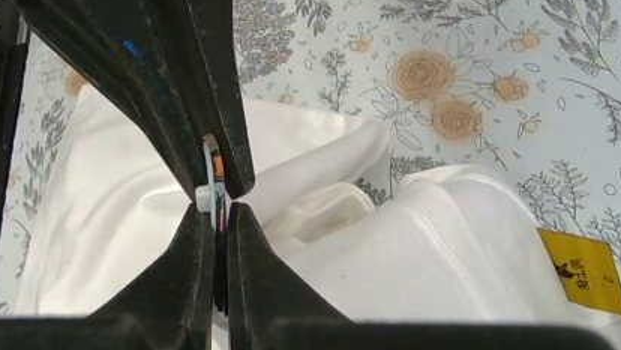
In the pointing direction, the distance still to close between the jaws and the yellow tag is 1.6 in.
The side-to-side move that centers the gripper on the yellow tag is 6.0 in right.
